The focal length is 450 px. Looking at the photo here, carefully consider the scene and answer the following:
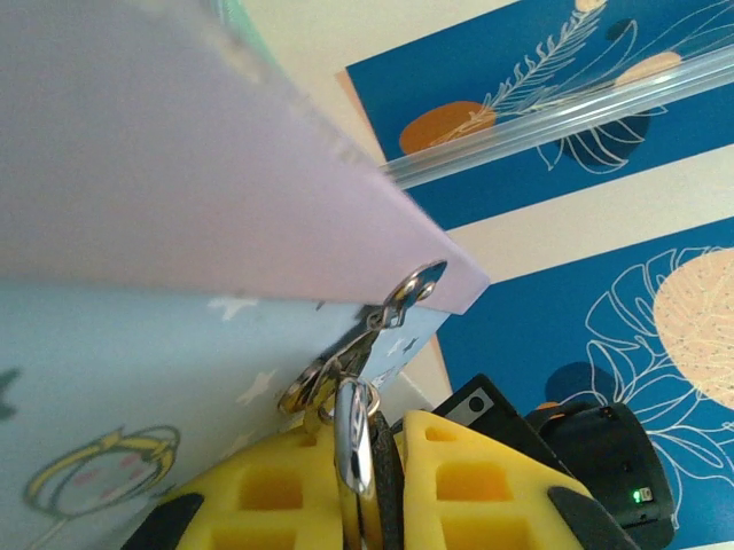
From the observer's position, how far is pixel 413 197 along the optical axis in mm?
803

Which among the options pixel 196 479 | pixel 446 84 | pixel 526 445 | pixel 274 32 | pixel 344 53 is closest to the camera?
pixel 196 479

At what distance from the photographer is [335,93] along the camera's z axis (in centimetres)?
59.0

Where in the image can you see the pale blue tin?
(126, 367)

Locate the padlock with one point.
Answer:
(388, 481)

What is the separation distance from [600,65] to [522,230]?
269 millimetres

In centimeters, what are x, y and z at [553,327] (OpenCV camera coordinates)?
(28.9, 8.6, 70.1)

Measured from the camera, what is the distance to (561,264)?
72.1cm

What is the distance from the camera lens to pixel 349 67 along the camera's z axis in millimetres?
552

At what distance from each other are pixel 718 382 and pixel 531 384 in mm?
256

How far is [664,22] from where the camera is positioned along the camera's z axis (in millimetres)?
610

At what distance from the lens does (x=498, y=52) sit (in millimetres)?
589

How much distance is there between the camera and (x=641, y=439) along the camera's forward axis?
214 millimetres

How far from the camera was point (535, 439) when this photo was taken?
0.168 meters

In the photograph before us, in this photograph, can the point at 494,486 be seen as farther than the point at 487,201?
No

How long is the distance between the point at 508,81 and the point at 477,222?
0.225m

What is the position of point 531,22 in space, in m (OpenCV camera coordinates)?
(0.202, -0.310, 0.553)

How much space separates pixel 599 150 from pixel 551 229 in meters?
0.159

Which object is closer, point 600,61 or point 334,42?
point 334,42
